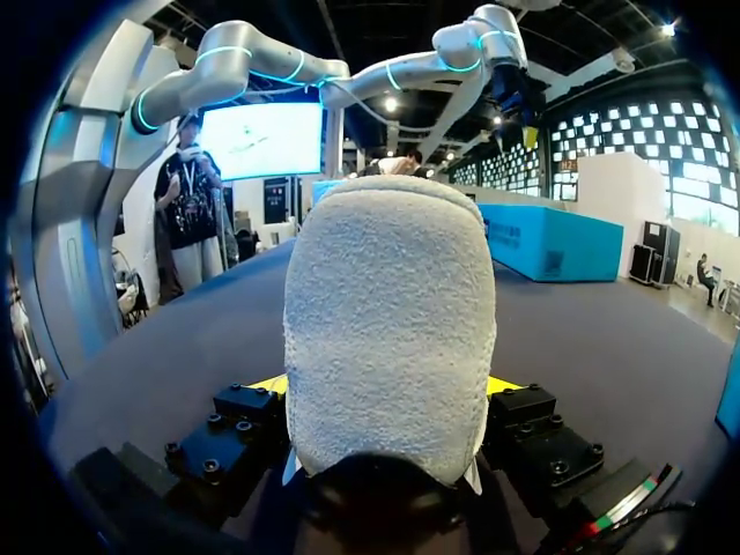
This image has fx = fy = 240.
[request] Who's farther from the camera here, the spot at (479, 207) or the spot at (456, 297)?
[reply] spot at (479, 207)
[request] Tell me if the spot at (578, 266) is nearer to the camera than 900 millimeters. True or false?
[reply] true
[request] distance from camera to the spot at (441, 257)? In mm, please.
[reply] 64
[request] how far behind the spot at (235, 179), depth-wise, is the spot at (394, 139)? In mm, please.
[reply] 4724
